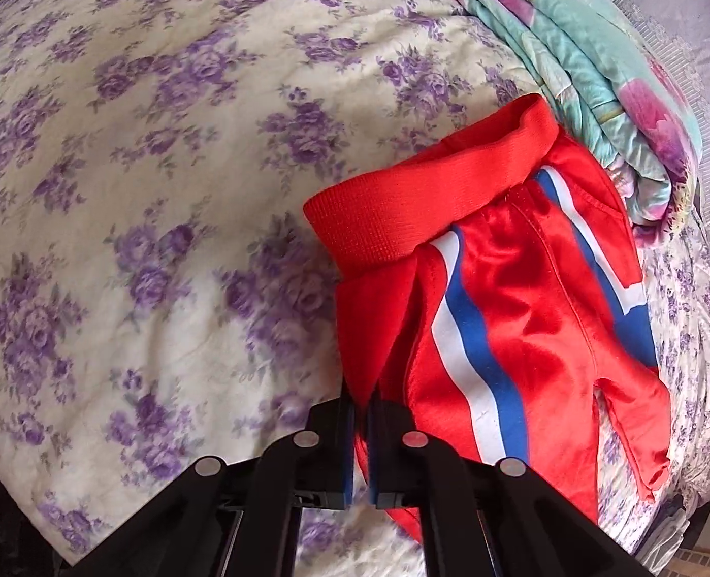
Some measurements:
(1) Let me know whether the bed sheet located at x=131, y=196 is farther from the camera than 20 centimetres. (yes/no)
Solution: No
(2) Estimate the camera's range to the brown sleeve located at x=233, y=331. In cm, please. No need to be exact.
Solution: No brown sleeve visible
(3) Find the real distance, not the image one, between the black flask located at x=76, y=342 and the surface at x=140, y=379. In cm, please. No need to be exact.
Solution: Not in view
